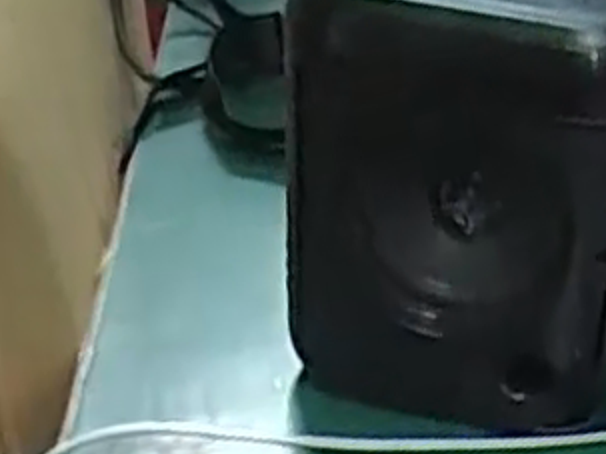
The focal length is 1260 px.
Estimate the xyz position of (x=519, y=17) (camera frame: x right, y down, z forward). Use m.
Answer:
(0.062, -0.061, 0.358)

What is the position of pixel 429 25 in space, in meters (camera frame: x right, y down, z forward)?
(0.037, -0.060, 0.375)

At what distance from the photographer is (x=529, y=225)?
39.7 centimetres

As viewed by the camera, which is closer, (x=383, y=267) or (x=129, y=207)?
(x=383, y=267)

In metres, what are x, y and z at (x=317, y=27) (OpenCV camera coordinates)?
(0.004, -0.063, 0.401)

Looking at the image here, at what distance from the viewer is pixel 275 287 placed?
49.8cm

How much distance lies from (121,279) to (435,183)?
0.17 m

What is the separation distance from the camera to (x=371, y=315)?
0.44 metres

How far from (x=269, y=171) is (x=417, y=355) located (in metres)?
0.18

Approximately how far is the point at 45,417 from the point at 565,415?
0.18 metres

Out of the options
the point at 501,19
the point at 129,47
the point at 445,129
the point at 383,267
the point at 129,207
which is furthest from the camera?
the point at 129,47

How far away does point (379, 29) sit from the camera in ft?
1.27

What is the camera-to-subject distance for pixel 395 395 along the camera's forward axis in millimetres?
433

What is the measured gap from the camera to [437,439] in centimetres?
42.4

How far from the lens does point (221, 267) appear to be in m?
0.51

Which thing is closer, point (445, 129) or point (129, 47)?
point (445, 129)

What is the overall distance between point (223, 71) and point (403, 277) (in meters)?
0.21

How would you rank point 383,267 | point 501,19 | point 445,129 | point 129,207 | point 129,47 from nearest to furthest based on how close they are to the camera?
point 501,19 → point 445,129 → point 383,267 → point 129,207 → point 129,47

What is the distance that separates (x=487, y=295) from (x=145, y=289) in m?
0.16

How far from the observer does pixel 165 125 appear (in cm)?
61.0

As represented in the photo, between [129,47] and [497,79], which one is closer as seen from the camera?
[497,79]

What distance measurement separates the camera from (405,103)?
0.40 m

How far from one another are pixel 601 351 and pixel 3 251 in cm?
19.5
